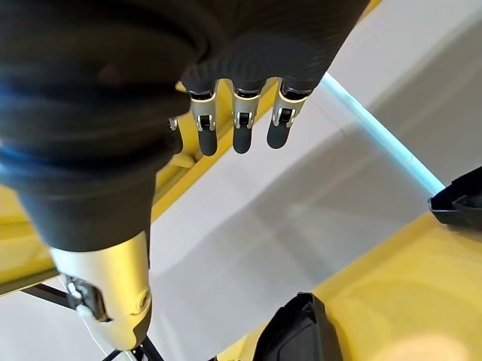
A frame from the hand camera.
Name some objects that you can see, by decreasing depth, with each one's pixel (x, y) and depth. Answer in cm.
1. light blue strip: [387, 140]; 56.1 cm
2. yellow plastic crate: [416, 295]; 22.9 cm
3. black plastic part: [242, 138]; 18.3 cm
4. black plastic part: [208, 141]; 18.2 cm
5. black plastic part: [277, 136]; 16.5 cm

